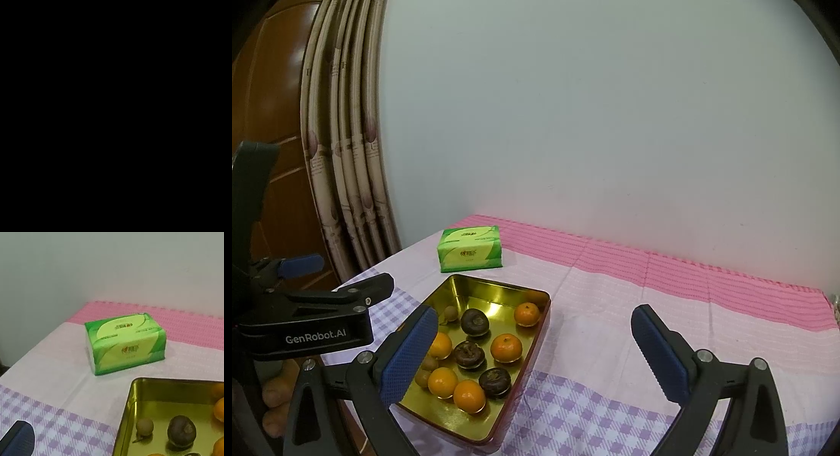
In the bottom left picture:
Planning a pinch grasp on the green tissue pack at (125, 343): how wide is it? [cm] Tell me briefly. Roughly 13.6 cm.
